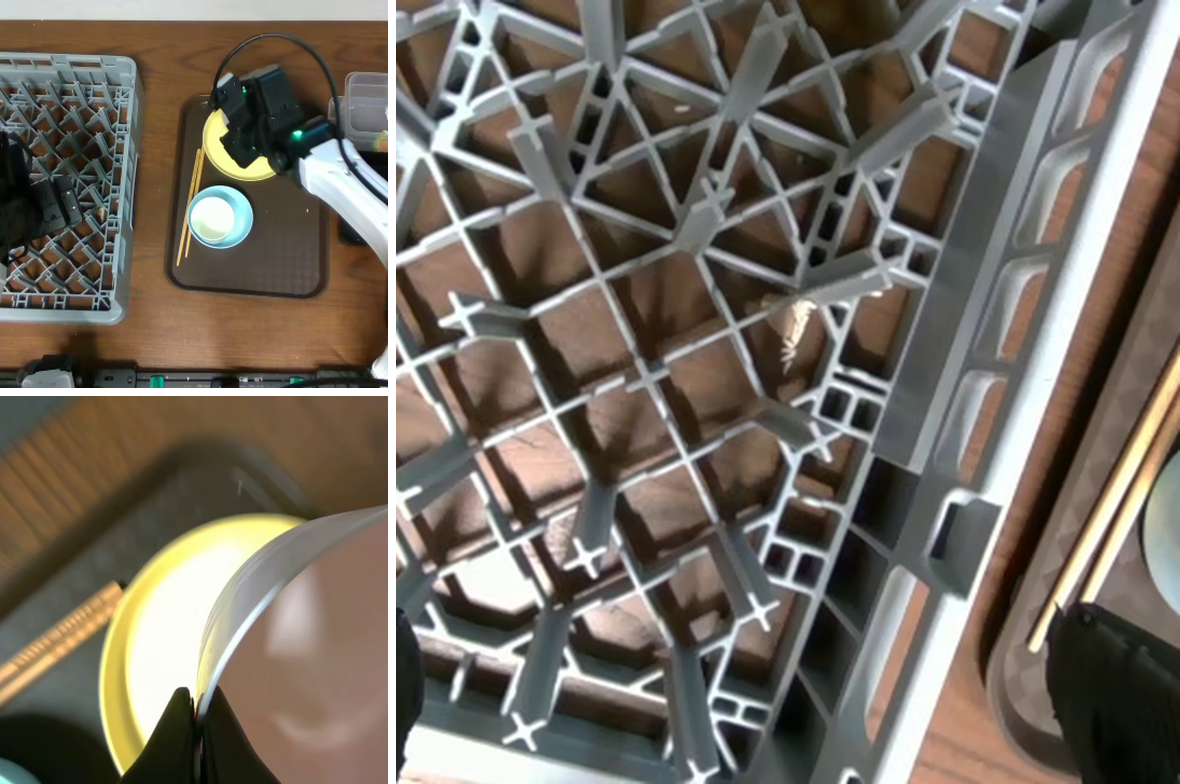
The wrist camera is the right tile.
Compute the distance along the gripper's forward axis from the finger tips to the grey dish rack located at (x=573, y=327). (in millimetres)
198 mm in the pointing direction.
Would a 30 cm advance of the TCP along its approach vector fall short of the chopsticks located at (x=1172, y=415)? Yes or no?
no
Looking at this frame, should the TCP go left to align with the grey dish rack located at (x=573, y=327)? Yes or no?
yes
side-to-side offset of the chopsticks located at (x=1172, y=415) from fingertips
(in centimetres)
Should be 20.2 cm right.
